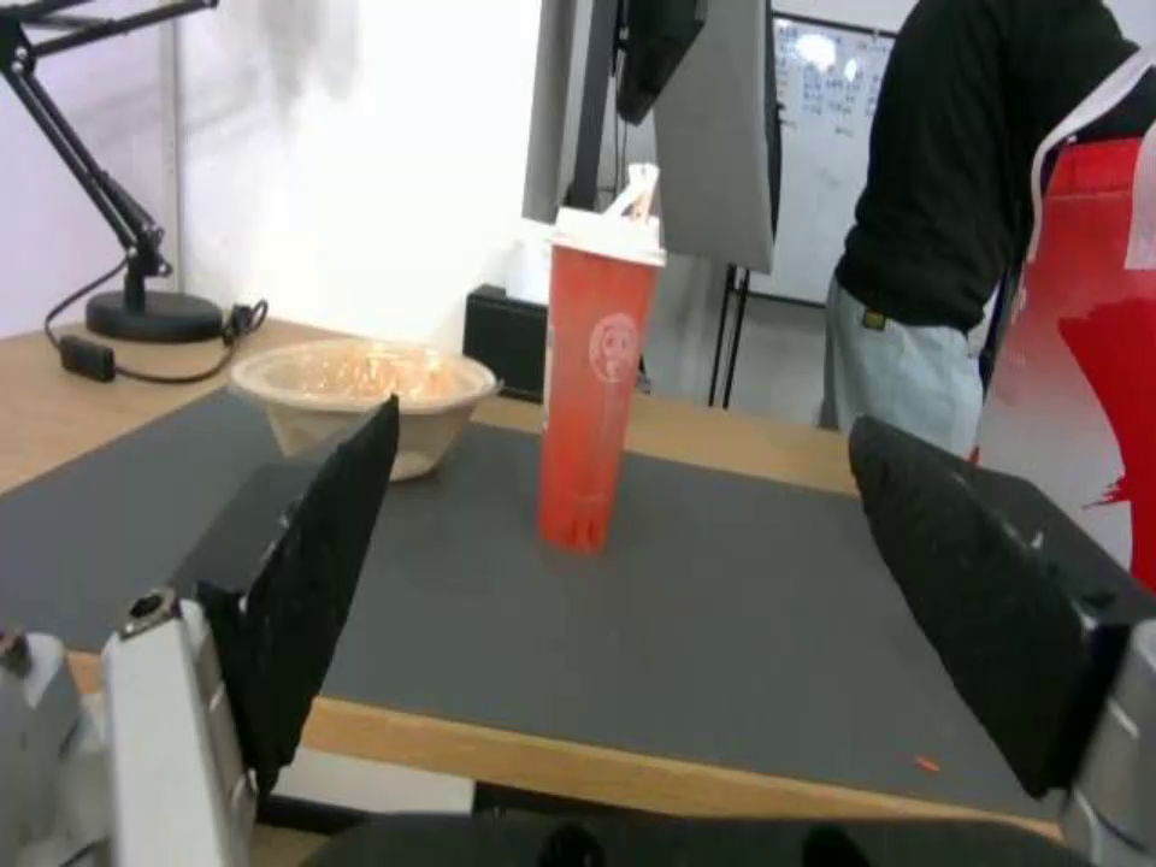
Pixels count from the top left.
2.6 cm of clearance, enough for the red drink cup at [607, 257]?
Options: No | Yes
No
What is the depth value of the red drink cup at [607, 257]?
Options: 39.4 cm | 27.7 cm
39.4 cm
